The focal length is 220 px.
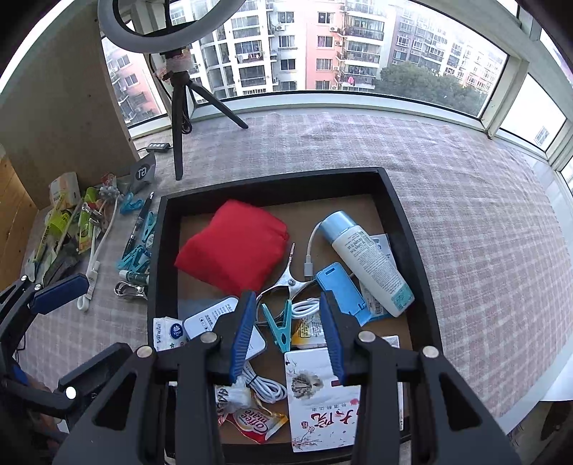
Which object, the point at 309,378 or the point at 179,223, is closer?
the point at 309,378

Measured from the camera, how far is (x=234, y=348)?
0.075 m

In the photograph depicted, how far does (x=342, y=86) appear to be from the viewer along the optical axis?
41.2cm

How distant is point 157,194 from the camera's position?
1.111 feet

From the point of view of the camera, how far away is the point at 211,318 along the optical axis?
201 mm

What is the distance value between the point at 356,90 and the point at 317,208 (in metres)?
0.354

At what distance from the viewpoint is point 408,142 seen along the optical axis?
37.6 centimetres

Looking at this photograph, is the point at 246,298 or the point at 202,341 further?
the point at 246,298

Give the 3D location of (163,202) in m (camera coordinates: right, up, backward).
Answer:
(-0.171, 0.049, -0.269)

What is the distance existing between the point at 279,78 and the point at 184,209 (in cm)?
35.5

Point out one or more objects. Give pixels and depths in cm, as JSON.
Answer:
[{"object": "lotion bottle", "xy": [365, 261], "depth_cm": 22.9}, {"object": "red pouch", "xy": [229, 254], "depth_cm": 22.8}, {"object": "plaid cloth", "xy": [466, 215], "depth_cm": 29.8}, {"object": "black tray", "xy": [272, 182], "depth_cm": 27.8}, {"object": "blue phone stand", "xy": [340, 290], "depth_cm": 23.2}, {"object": "teal clothespin", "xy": [286, 328], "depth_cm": 20.7}]

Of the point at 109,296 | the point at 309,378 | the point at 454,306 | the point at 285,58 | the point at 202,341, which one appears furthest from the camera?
the point at 285,58

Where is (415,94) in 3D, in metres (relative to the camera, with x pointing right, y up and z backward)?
(0.331, 0.373, -0.408)

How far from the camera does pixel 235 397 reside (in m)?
0.168

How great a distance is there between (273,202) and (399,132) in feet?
1.076

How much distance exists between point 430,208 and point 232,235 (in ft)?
1.010

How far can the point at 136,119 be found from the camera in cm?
40.9

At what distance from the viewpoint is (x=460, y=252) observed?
0.882 feet
